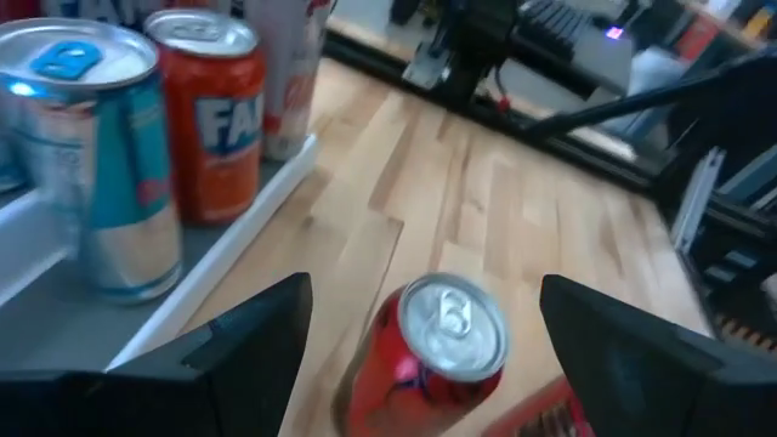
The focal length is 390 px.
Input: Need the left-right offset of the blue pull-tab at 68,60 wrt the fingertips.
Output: 5.0 inches left or so.
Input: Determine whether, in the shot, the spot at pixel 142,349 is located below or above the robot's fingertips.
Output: The spot at pixel 142,349 appears below the robot's fingertips in the shot.
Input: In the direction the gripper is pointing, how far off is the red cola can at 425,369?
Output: Close to 1.3 inches.
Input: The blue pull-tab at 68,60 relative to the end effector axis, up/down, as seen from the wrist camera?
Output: Looks like 2.5 inches up.
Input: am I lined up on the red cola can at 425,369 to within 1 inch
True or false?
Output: false
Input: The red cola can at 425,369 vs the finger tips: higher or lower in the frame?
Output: In the frame, the red cola can at 425,369 appears lower than the finger tips.
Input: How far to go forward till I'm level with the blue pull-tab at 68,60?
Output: Estimated 2.1 inches.
